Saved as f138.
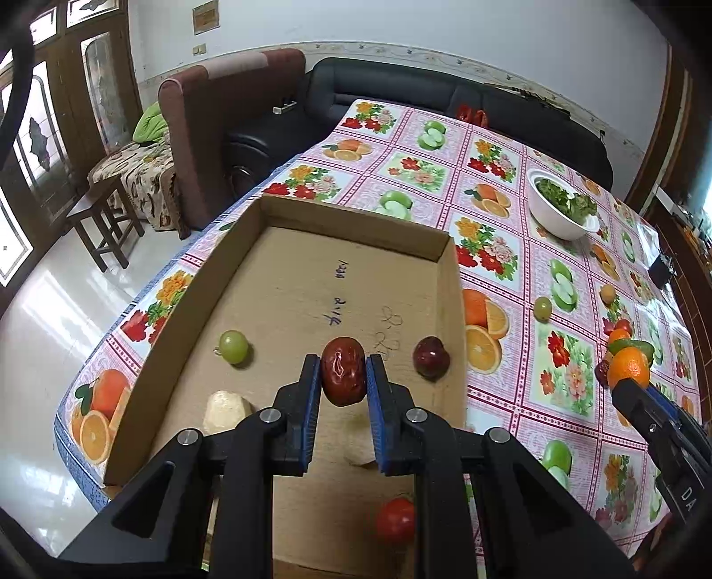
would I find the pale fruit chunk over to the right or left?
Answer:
left
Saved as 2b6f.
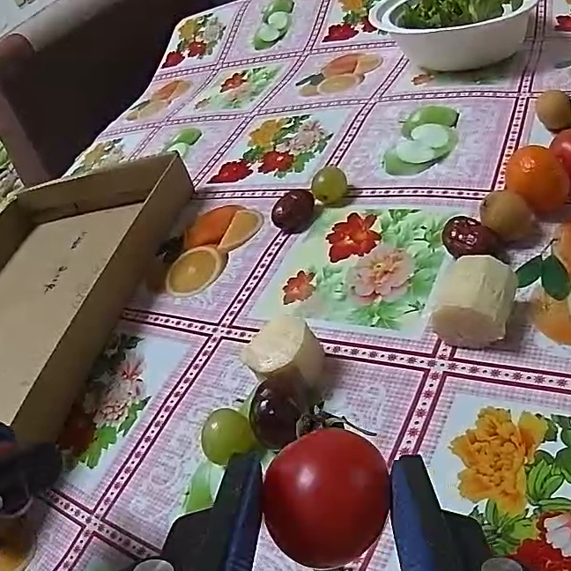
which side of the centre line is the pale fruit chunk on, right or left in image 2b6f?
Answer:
right
